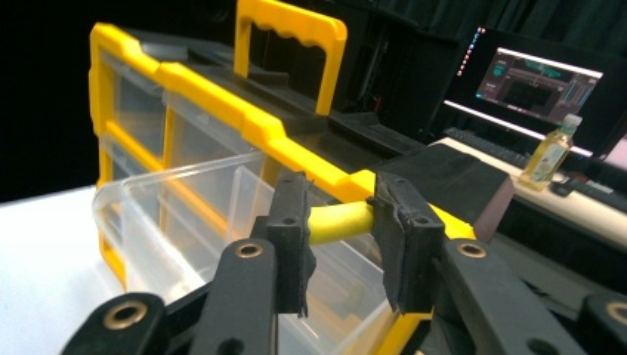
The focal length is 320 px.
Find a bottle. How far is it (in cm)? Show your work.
Pixel: (550, 151)
Edge pixels: (529, 187), (574, 114)
Span in pixels = √((574 − 529)² + (187 − 114)²) = 86 px
Physical span ≈ 24.9 cm
Distance from the camera = focal length × physical span ÷ span in pixels = 320 × 24.9 ÷ 86 = 92.7 cm
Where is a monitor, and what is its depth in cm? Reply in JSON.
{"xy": [536, 82], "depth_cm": 128.0}
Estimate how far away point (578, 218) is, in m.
0.904
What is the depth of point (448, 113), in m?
1.523
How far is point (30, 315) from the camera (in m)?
0.363
